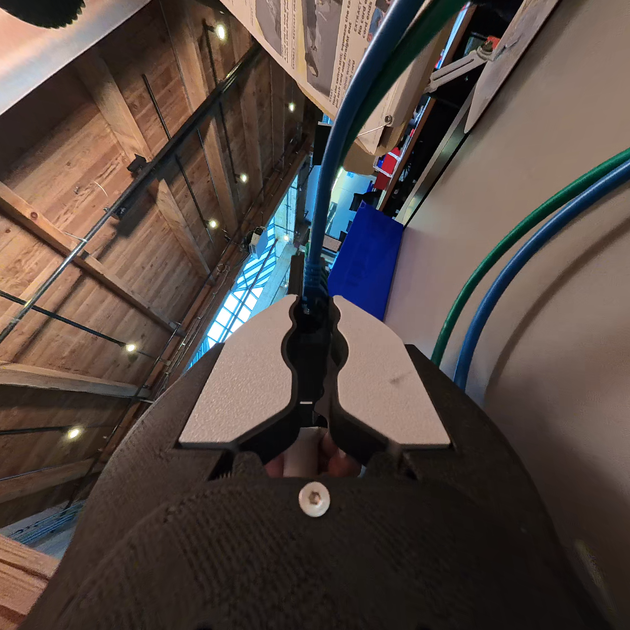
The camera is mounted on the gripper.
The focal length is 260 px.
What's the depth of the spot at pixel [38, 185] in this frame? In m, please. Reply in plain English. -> The z-distance from the camera to the spot at pixel [38, 185] is 2.28 metres.
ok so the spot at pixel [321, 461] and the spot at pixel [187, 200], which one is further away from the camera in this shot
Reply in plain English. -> Between the spot at pixel [321, 461] and the spot at pixel [187, 200], the object deeper in the scene is the spot at pixel [187, 200].
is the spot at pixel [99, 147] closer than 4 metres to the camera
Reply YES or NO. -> YES.
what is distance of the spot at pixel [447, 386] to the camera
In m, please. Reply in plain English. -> In this image, the depth of the spot at pixel [447, 386] is roughly 0.08 metres.
